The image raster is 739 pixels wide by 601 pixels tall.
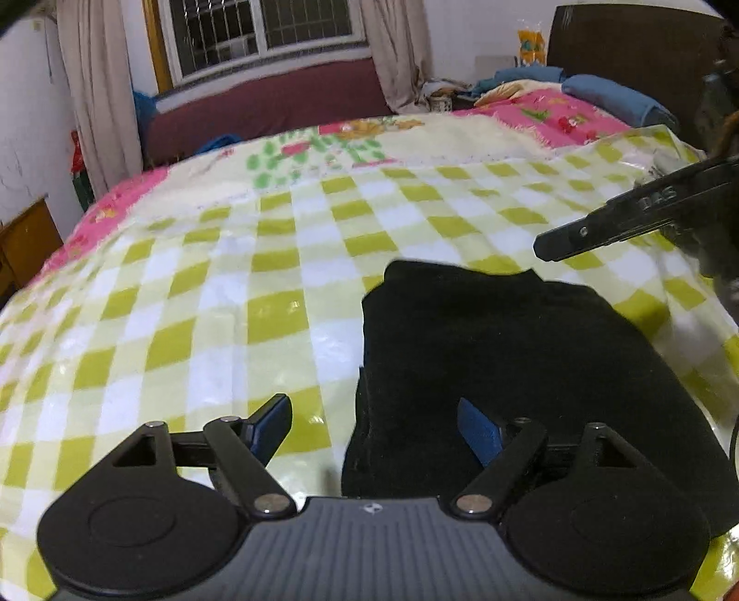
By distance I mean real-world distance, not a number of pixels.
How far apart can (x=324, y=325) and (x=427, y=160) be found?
518 millimetres

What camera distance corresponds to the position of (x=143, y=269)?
0.410 m

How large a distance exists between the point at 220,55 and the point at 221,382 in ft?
8.376

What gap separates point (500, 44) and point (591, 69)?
1221 millimetres

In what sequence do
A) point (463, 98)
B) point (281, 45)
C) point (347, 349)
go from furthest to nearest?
point (281, 45)
point (463, 98)
point (347, 349)

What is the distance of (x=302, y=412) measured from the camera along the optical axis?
22.8 centimetres

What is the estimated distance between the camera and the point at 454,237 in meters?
0.393

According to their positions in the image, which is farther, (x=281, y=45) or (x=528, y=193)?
(x=281, y=45)

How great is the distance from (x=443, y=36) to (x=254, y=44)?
1.290m

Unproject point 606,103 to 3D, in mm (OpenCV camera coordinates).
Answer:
(678, -626, 672)

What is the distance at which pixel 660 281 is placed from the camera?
0.279 meters

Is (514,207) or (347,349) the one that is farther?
(514,207)

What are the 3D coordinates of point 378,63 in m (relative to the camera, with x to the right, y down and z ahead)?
(0.052, -1.585, 1.701)

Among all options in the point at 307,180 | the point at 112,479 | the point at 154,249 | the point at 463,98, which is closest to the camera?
the point at 112,479

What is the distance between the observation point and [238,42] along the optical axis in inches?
65.96

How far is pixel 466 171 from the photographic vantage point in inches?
23.73

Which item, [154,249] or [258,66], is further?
[258,66]

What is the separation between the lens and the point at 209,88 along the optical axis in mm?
1691

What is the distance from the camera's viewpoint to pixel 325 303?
312 mm

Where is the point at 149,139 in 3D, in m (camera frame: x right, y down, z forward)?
(-1.418, -1.170, 1.665)

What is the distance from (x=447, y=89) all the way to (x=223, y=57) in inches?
60.82

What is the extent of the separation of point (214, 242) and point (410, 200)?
11.37 inches

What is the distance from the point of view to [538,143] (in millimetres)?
722
